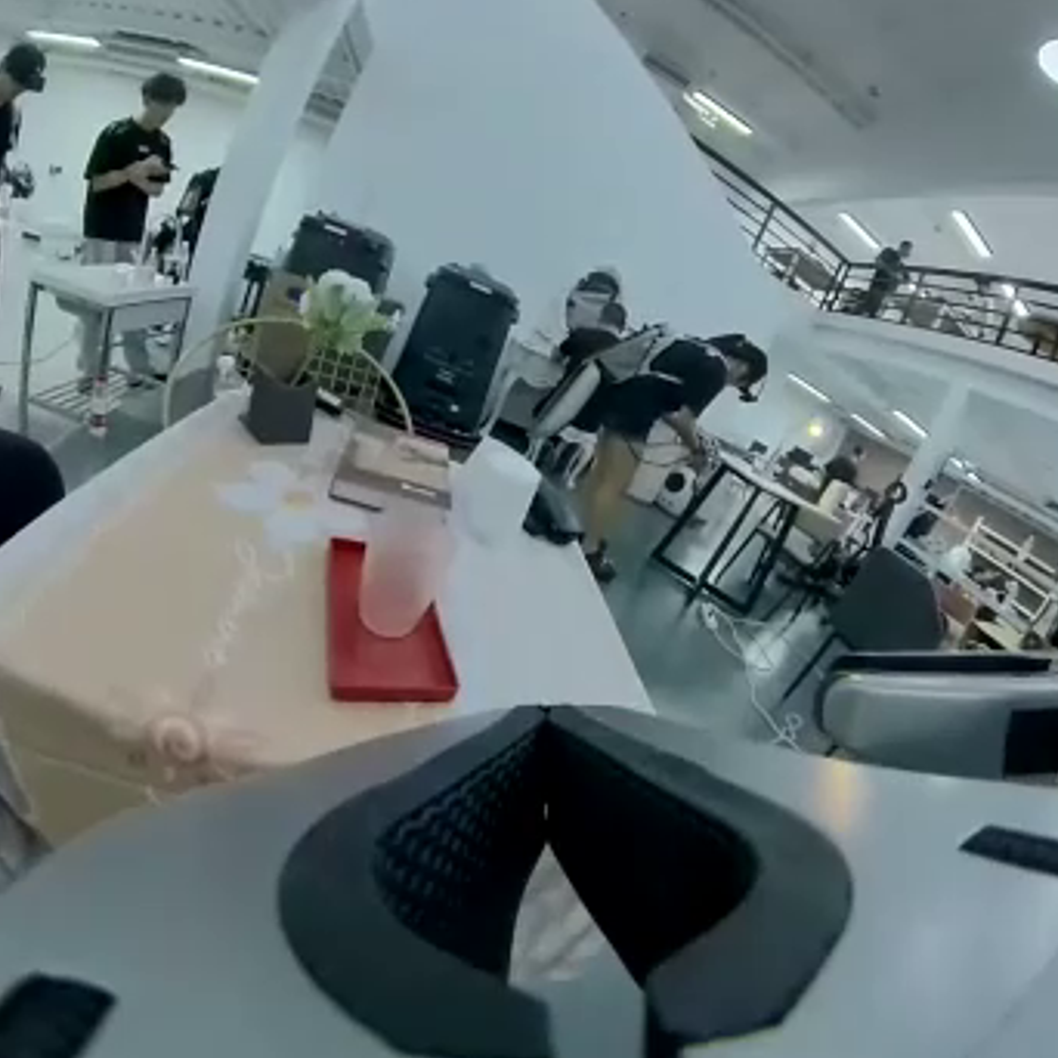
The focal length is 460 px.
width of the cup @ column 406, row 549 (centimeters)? about 6.9 cm
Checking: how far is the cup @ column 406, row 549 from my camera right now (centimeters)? about 38.6 cm
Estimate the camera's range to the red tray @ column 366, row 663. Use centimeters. about 35.9 cm
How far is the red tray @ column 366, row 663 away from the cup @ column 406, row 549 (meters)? about 0.102 m
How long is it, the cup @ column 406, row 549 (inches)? about 4.6 in
